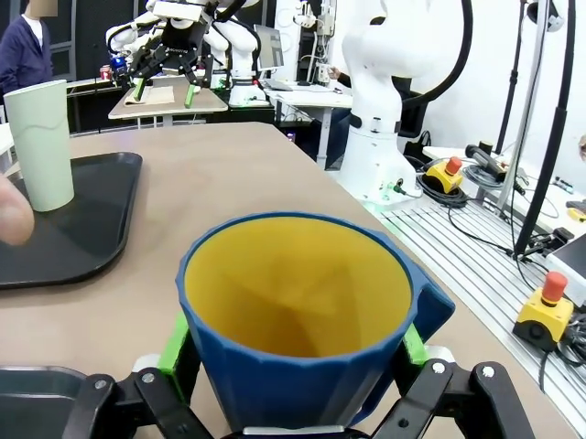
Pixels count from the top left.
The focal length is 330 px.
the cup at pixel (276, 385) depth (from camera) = 8 centimeters
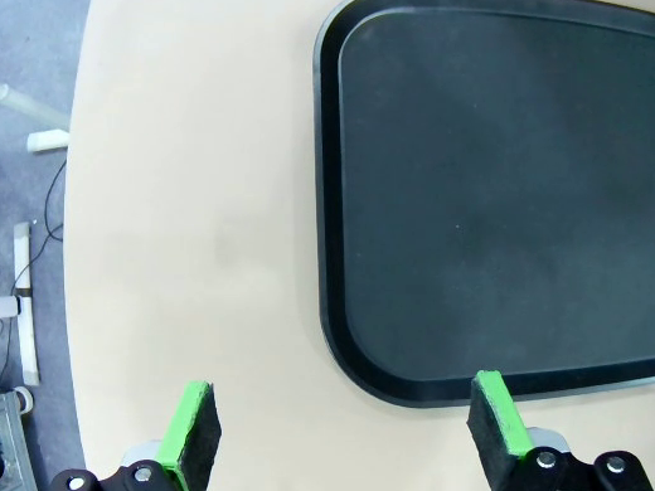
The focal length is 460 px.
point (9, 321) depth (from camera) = 117 centimeters
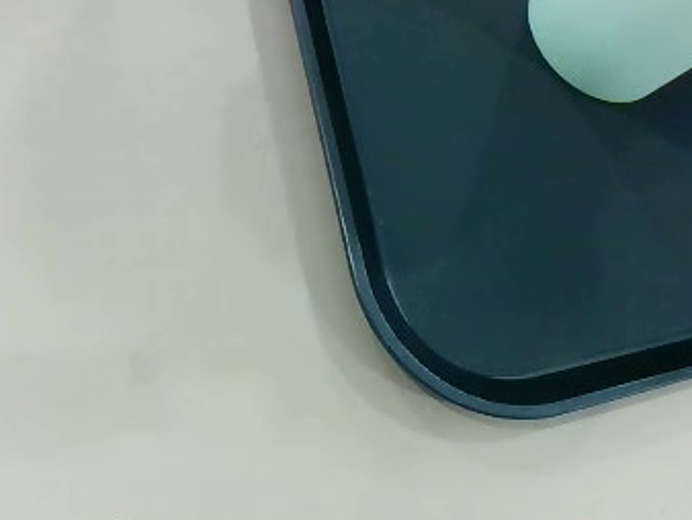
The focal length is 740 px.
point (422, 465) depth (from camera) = 24 centimeters
